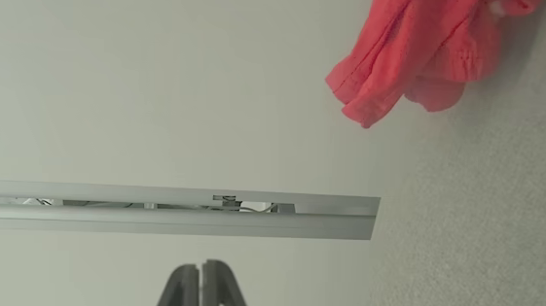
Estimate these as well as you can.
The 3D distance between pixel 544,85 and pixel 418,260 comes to 14 cm.
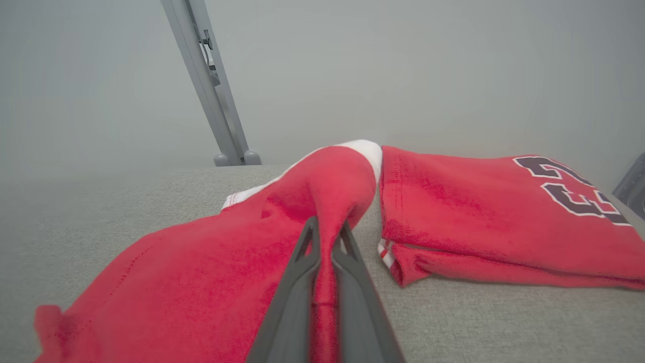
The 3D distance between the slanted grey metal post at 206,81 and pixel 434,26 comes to 46 cm.
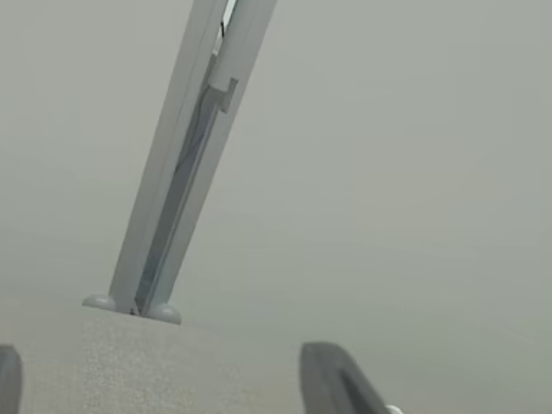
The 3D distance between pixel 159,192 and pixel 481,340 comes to 44 cm.
